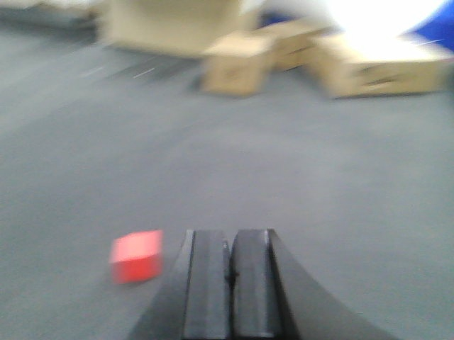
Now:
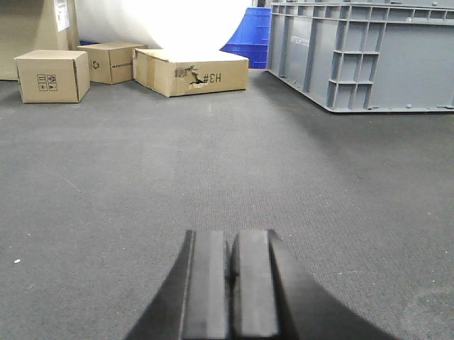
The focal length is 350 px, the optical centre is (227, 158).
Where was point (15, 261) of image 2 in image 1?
hidden
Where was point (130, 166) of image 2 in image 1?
[296, 194]
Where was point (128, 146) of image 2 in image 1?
[294, 165]
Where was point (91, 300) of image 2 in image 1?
out of view
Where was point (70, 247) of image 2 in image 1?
hidden
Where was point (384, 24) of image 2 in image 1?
out of view
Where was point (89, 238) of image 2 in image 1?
hidden
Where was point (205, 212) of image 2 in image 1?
[371, 280]
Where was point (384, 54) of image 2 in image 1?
out of view
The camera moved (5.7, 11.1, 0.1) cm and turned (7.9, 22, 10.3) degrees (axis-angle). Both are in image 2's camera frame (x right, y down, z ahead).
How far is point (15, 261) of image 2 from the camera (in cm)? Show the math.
In image 1: hidden, so can't triangulate
Estimated depth ≈ 31.8 cm
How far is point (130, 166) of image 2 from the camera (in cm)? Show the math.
In image 1: (296, 194)
Lens distortion: small
Corrected for the turn = (296, 194) rotated by (-7.9, -22, -10.3) degrees = (170, 243)
Disparity in y = 243 − 166 = 77 px
Pixels from centre = 243 − 158 = 85 px
Depth = (focal length × move down − pixels from centre × move ahead) ÷ disparity = (350 × 11.1 − 85 × 0.1) ÷ 77 = (3885 − 8.5) ÷ 77 = 3876.5 ÷ 77 = 50.3 cm
